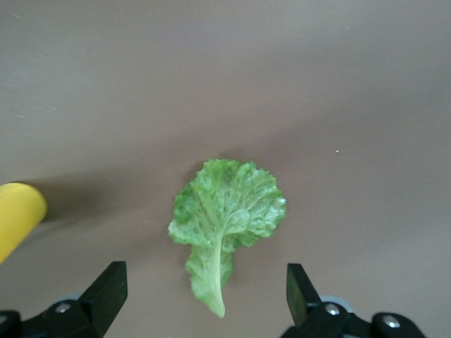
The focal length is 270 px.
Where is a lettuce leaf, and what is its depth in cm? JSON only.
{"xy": [230, 207], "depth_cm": 28.2}
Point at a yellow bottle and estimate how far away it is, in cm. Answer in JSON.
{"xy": [22, 203], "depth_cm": 24.2}
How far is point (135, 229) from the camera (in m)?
0.296
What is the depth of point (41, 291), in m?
0.308
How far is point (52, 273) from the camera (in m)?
0.302
